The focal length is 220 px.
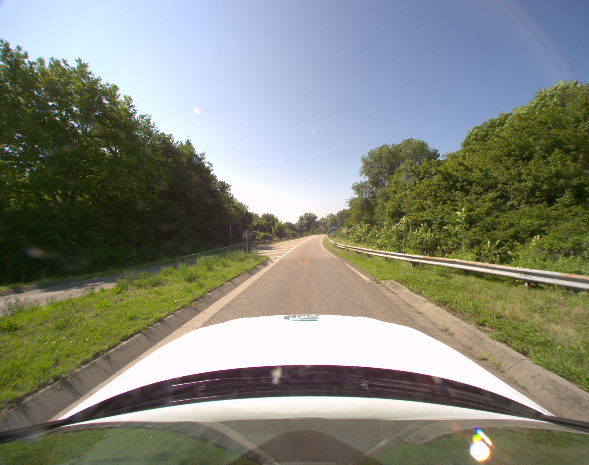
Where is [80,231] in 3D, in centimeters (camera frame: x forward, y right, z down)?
(1487, -1474, 3)

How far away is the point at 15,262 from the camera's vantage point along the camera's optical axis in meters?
9.84

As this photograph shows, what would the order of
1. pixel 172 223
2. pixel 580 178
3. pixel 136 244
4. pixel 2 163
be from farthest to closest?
pixel 172 223 → pixel 136 244 → pixel 2 163 → pixel 580 178

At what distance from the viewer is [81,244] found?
1435 centimetres

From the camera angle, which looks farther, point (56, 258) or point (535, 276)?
point (56, 258)

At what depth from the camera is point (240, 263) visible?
9214mm

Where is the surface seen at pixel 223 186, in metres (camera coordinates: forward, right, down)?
(28.56, -9.77, -5.77)

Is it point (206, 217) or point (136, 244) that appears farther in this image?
point (206, 217)

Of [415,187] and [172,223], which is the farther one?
[172,223]

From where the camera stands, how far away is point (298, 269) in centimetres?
911

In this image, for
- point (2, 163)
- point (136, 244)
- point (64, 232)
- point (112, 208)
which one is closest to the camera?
point (2, 163)

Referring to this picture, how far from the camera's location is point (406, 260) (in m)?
9.84

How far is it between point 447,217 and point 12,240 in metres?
21.8

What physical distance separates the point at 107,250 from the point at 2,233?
15.2 ft

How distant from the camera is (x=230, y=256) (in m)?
10.5

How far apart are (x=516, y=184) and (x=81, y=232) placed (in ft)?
86.0

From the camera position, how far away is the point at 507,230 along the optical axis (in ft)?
32.9

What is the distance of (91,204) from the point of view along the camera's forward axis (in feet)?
58.2

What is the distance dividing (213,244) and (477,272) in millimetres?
26319

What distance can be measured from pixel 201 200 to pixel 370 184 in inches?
986

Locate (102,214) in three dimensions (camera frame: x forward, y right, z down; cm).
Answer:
(1626, -1450, -119)

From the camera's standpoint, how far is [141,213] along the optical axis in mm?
19743

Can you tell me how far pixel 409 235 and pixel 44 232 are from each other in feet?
70.3
